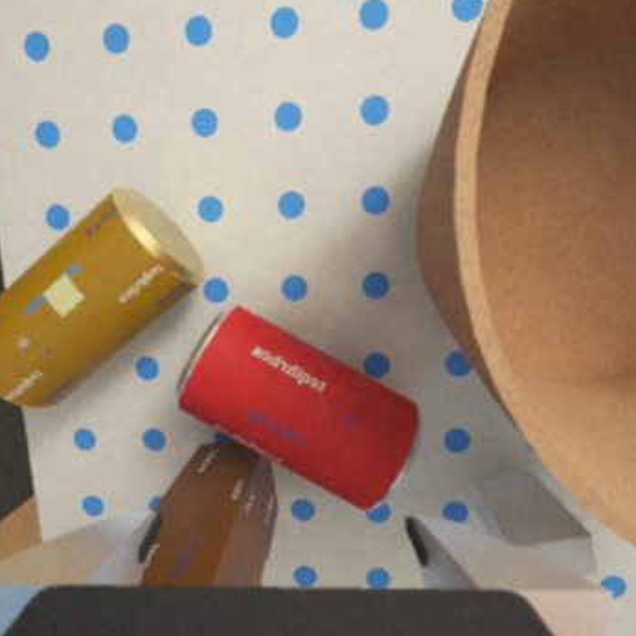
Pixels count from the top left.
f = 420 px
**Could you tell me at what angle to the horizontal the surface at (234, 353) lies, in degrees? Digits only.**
31

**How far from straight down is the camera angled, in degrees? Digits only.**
8

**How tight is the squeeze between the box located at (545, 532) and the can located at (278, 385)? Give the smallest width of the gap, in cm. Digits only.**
6

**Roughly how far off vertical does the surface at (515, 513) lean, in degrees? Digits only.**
0

